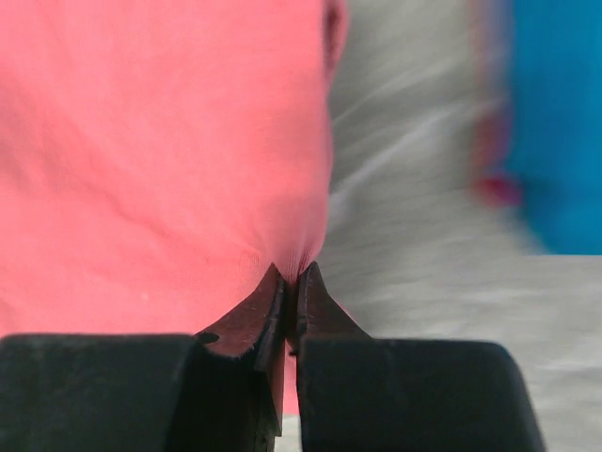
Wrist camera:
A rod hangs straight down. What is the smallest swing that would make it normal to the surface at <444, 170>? ~0°
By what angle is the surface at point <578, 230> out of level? ~26°
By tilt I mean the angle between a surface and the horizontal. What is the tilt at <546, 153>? ~57°
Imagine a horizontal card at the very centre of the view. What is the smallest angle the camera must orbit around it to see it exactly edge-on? ~74°
